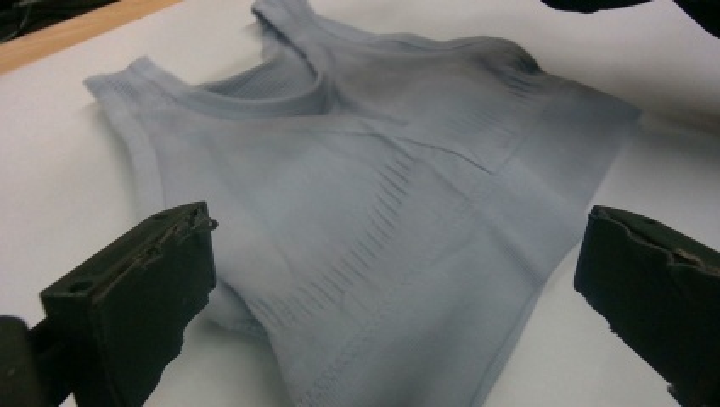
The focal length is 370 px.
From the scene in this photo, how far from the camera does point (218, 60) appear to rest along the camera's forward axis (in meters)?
0.313

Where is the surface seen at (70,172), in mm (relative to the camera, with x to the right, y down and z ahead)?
(-186, -20, 236)

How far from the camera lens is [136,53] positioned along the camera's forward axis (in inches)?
12.55

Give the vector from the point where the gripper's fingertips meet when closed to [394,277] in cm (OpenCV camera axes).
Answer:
(0.7, 3.0, 6.9)

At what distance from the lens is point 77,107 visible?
0.275 metres

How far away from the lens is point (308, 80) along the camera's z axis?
27.8 cm

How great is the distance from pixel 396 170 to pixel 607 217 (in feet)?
0.465

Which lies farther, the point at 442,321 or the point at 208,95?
the point at 208,95

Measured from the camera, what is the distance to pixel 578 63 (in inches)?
12.70

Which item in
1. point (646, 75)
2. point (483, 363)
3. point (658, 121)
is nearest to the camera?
point (483, 363)

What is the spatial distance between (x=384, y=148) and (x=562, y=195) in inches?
4.41

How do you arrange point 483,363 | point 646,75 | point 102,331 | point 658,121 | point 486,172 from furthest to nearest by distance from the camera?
point 646,75 → point 658,121 → point 486,172 → point 483,363 → point 102,331

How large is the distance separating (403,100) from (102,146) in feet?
0.690

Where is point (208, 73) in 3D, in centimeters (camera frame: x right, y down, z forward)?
(-12.4, -10.6, 30.1)

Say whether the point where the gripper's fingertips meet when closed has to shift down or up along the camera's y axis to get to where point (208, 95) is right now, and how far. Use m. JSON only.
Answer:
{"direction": "up", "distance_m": 0.077}

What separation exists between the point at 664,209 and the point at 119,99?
0.354 metres

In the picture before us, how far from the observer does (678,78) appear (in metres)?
0.310

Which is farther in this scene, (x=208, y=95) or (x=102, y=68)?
(x=102, y=68)

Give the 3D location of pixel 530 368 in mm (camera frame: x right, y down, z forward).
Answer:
(78, 76, 166)

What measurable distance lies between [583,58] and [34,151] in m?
0.440

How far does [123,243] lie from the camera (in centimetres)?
7.2

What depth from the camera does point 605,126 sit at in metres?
0.267

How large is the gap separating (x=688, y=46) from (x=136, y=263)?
0.474 m

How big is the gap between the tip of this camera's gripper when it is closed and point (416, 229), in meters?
0.090

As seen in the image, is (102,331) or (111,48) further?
(111,48)

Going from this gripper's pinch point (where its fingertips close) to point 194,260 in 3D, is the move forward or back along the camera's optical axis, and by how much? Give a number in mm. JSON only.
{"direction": "back", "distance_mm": 29}

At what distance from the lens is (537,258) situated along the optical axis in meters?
0.200
